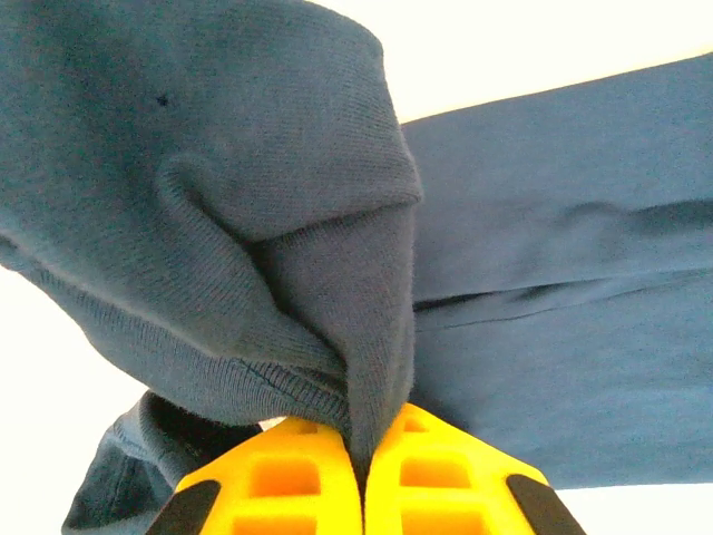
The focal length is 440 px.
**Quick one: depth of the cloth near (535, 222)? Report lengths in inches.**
8.6in.

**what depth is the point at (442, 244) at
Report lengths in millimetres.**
230mm.

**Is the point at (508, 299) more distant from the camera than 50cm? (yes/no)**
No.

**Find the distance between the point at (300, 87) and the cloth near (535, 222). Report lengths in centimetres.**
17.7cm.

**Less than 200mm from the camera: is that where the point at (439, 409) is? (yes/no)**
No.

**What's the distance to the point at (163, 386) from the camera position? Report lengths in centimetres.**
8.5cm.

